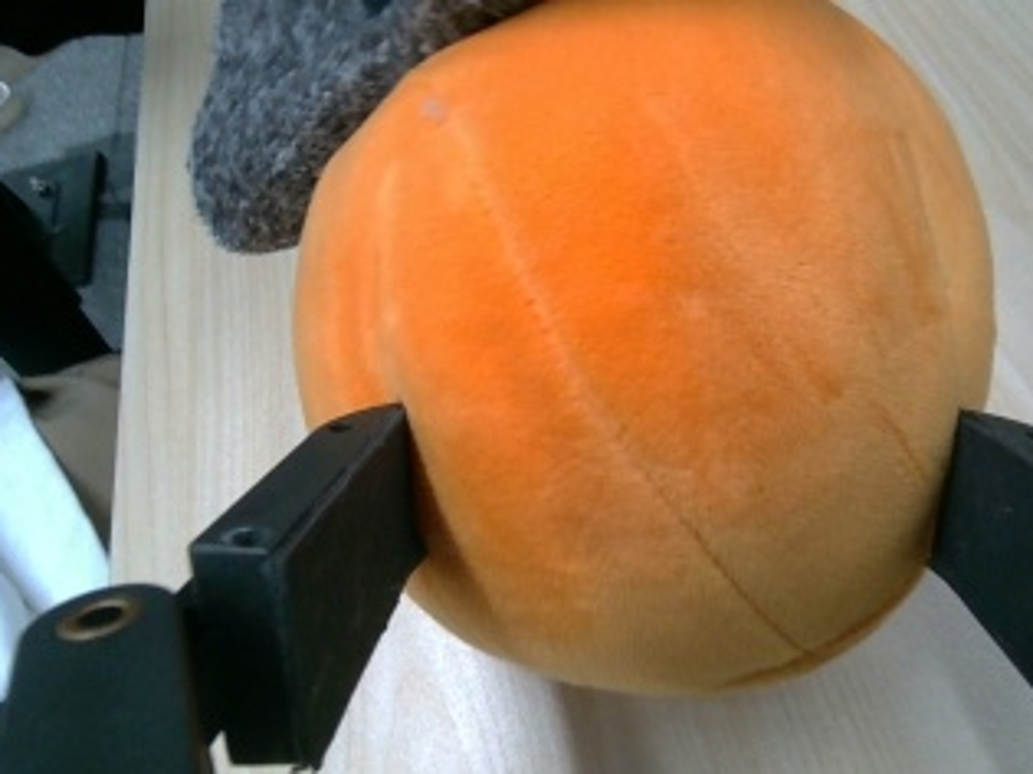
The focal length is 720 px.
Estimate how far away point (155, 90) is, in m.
0.266
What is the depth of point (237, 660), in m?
0.063
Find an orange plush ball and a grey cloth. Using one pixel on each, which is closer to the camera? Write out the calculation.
Orange plush ball: at (644, 270), depth ≈ 7.7 cm
Grey cloth: at (313, 57), depth ≈ 12.6 cm
Comparison: 7.7 < 12.6
Answer: orange plush ball
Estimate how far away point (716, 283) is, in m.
0.077
